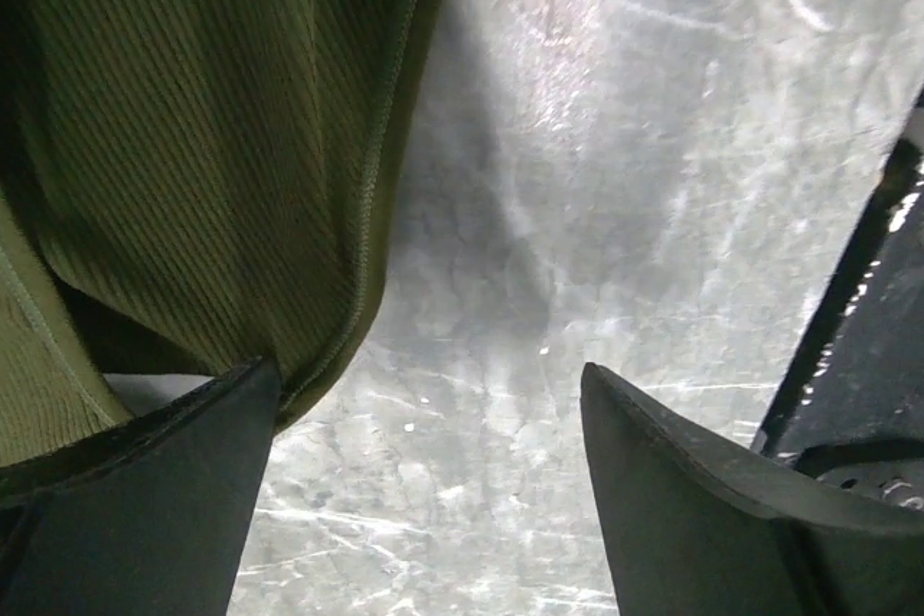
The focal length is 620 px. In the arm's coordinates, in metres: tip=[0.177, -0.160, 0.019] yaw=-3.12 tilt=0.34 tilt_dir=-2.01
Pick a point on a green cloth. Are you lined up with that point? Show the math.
Green cloth: at (126, 114)
Where the gripper would land: (421, 338)
Offset right in the picture ≈ -0.056 m
Offset up in the picture ≈ 0.061 m
Picture right, in the arm's axes = (cos(yaw), sin(yaw)) = (cos(-3.12), sin(-3.12)) = (-1.000, -0.022)
Picture up, in the arm's axes = (-sin(yaw), cos(yaw)) = (0.022, -1.000)
Move = offset right × picture right + offset up × picture up = -0.056 × (-1.000, -0.022) + 0.061 × (0.022, -1.000) = (0.057, -0.060) m
Target = tip + move = (0.177, -0.160) + (0.057, -0.060) = (0.234, -0.220) m
Length of the move = √(0.057² + (-0.060)²) = 0.083 m
Lined up (within 0.02 m)? 0.083 ≥ 0.02, so no
